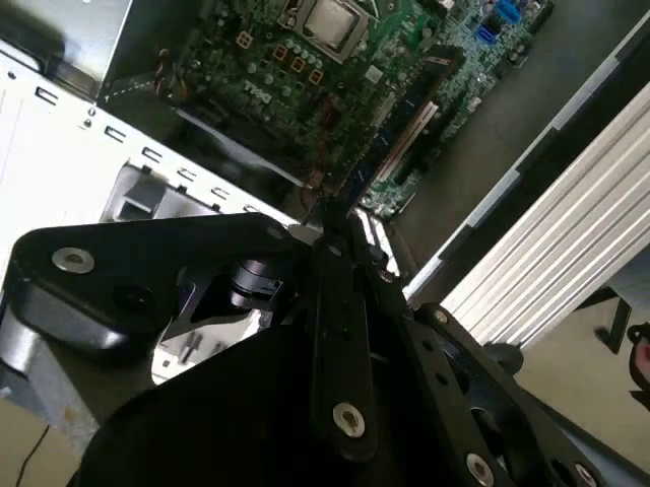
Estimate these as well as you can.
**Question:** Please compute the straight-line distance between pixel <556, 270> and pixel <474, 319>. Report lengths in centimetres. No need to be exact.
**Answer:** Roughly 11 centimetres in a straight line.

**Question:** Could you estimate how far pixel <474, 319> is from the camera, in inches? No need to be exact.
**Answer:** Roughly 20 inches from the viewpoint.

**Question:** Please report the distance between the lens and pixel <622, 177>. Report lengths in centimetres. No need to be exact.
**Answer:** Around 43 centimetres.

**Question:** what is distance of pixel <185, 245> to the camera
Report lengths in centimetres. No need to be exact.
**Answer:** It's roughly 9 centimetres from the lens.

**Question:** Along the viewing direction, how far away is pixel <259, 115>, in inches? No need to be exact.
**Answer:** Approximately 15 inches.

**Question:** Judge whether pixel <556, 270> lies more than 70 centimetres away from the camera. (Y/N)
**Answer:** N.

